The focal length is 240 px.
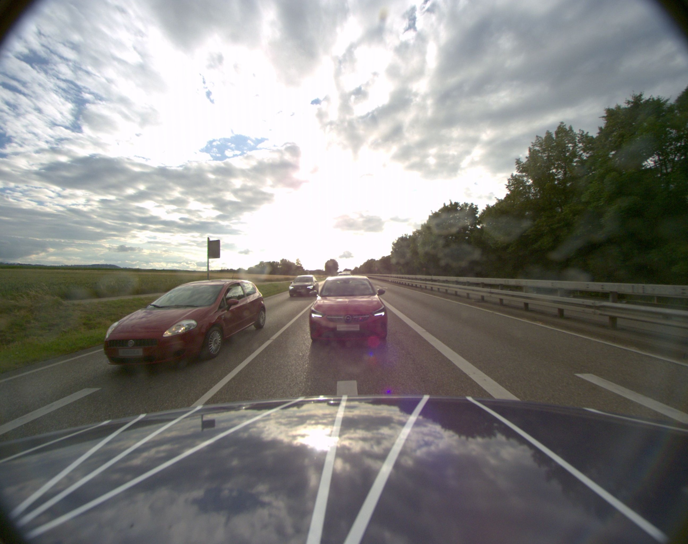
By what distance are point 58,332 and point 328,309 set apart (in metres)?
9.53

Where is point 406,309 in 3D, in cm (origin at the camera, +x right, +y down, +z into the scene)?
(267, 151, 1052)

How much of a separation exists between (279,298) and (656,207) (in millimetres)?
21954

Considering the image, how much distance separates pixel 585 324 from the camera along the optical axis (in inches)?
266

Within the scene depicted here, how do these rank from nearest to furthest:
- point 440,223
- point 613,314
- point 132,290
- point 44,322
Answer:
point 613,314, point 44,322, point 132,290, point 440,223

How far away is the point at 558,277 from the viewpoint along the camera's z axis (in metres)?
21.9

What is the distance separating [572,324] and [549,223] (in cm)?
1617

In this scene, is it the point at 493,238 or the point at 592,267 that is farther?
the point at 493,238

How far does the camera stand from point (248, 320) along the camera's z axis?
6.09 metres

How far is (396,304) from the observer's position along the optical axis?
12035 millimetres

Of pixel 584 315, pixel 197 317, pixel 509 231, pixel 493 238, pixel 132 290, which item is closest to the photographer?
pixel 197 317

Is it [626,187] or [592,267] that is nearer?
[626,187]

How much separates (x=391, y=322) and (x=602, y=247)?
1847 cm

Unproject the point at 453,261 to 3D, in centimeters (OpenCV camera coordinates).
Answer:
(1719, -211, 3841)

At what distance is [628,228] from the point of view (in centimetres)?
1366

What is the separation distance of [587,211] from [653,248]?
5.40 m

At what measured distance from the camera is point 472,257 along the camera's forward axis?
37069 mm

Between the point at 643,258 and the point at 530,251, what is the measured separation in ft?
22.7

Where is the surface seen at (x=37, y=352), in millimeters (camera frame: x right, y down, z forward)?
(-7524, 1889, 5904)

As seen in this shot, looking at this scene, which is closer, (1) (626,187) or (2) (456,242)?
(1) (626,187)

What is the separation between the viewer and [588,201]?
48.2 ft

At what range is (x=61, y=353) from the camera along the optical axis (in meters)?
5.63

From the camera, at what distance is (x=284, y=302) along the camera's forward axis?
14376mm
